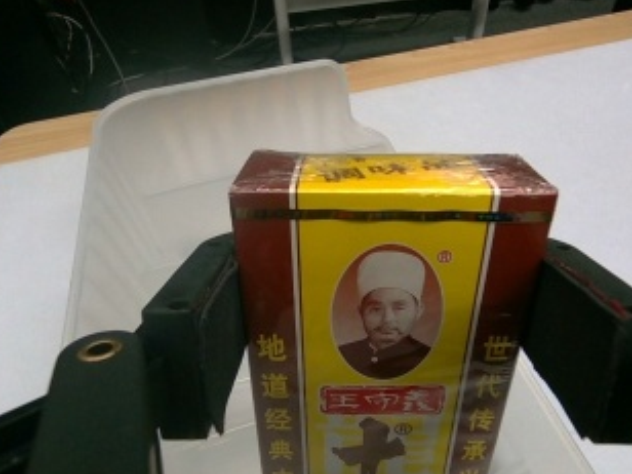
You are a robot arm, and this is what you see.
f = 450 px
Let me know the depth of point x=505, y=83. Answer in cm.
37.8 centimetres
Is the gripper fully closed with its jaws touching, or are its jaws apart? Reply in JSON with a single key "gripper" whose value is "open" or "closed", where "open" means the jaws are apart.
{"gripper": "open"}
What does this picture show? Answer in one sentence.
A dark red and yellow box with Chinese writing and a portrait of a man in a white hat sits between two black gripper jaws, with a translucent white plastic bin on a table behind it.
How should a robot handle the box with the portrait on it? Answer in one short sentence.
Grip it gently by its two opposite sides so the cardboard isn't crushed.
